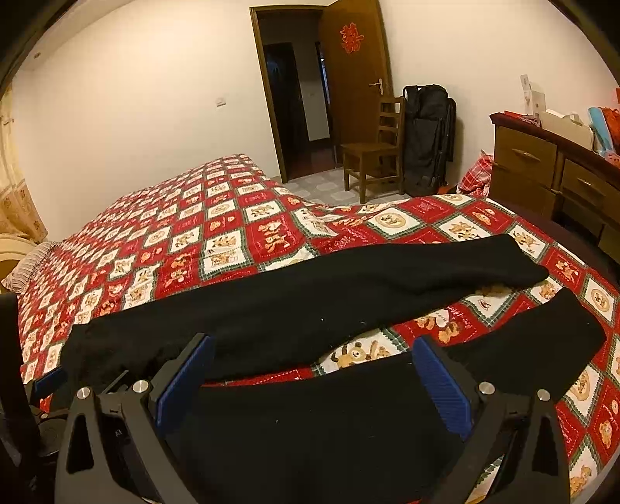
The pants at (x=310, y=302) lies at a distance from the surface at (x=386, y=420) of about 5.9in.
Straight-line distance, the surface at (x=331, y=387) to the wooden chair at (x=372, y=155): 69.4in.
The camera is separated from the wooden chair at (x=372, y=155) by 63.6in.
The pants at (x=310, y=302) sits 10.5in from the camera.
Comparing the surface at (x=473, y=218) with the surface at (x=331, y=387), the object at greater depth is the surface at (x=473, y=218).
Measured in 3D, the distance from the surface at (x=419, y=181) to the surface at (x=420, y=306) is 65.5in.
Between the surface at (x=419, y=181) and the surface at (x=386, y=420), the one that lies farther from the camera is the surface at (x=419, y=181).
